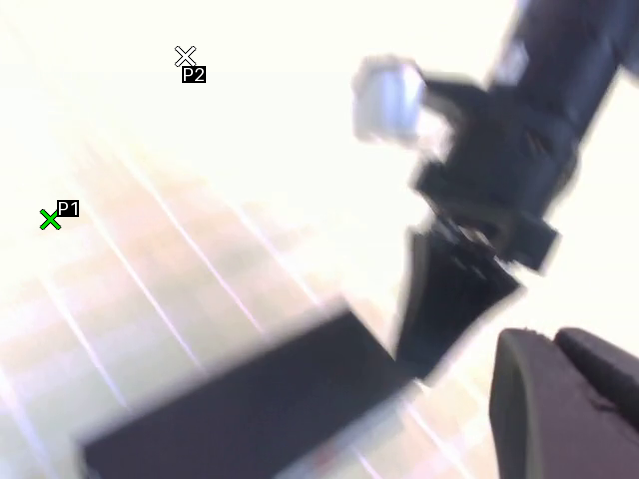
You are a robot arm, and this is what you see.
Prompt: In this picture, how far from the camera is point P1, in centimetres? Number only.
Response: 42.2

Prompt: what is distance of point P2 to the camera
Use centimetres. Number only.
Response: 60.7

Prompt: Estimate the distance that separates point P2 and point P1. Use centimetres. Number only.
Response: 25.8

